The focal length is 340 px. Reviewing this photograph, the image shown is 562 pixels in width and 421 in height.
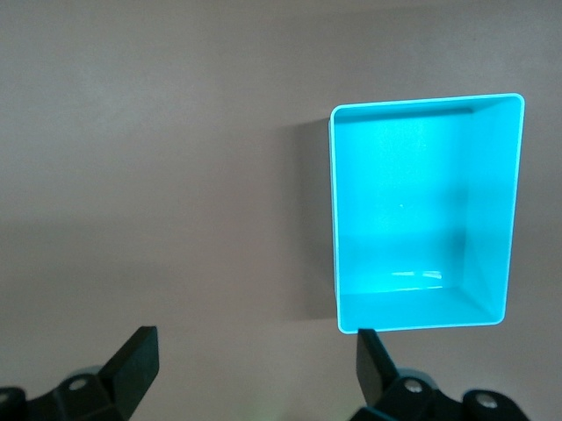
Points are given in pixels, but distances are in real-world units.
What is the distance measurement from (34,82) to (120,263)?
307 millimetres

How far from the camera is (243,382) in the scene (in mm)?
615

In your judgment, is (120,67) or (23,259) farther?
(23,259)

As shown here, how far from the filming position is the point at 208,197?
544 millimetres

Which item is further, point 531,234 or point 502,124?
point 531,234

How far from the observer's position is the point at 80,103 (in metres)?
0.514

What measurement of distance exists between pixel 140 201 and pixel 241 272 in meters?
0.201

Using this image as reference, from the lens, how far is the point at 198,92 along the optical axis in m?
0.509

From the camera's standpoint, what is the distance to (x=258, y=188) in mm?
539

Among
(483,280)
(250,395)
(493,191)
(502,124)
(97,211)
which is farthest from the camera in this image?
(250,395)

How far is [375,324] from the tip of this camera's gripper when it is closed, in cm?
38.1

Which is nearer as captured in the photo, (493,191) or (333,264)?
(493,191)

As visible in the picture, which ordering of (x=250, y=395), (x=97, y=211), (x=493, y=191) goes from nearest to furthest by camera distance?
(x=493, y=191), (x=97, y=211), (x=250, y=395)

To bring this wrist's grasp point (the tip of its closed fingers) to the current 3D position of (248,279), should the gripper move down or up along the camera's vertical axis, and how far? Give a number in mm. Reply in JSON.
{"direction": "down", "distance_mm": 54}

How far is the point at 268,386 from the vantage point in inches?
24.25

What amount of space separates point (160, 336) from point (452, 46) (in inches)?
26.12

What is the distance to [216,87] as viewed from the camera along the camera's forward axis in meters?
0.507

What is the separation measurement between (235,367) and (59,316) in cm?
32.4

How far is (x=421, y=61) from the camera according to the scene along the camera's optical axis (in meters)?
0.495

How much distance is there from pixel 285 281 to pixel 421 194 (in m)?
0.261

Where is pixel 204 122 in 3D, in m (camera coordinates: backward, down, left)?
(-0.518, -0.137, 0.121)

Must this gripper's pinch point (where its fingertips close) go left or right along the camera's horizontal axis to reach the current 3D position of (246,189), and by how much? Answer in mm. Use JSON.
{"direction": "left", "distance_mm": 48}

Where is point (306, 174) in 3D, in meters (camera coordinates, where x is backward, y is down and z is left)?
(-0.533, -0.059, -0.036)

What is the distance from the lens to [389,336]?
0.588 meters

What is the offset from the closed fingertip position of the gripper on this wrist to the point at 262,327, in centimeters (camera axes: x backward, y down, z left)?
(-42.7, 14.2, 2.4)

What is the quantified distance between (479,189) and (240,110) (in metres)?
0.382

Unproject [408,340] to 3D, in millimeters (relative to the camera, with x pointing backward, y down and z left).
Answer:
(-590, 225, -219)
